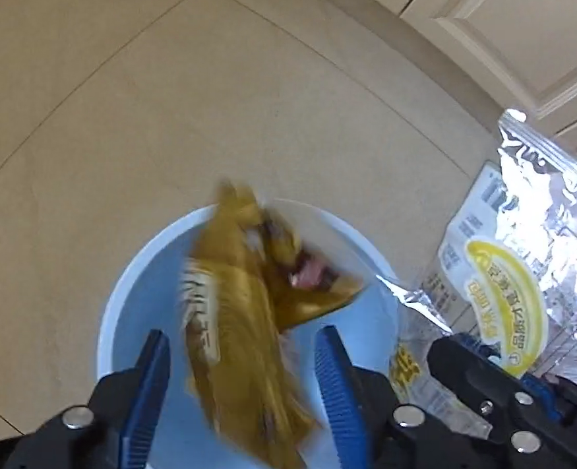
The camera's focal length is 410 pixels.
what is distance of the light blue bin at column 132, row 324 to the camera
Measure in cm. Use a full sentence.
In this image, the depth of the light blue bin at column 132, row 324 is roughly 26.9 cm.
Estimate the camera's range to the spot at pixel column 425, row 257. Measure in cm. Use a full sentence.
The spot at pixel column 425, row 257 appears at a camera distance of 67.4 cm.
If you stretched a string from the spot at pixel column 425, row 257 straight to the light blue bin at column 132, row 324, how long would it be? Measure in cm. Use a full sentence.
From the spot at pixel column 425, row 257 to the light blue bin at column 132, row 324 it is 53.4 cm.
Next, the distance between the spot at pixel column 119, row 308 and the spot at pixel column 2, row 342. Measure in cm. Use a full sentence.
The direct distance between the spot at pixel column 119, row 308 and the spot at pixel column 2, row 342 works out to 31.2 cm.
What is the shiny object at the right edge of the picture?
It is a silver, partly clear plastic wrapper with a yellow label on it.
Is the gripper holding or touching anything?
The gripper's jaws are open, and a blurry gold-brown wrapper is between or just beyond them, so it doesn't seem to be gripped.
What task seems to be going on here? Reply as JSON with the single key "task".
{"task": "putting empty wrappers into a bin"}
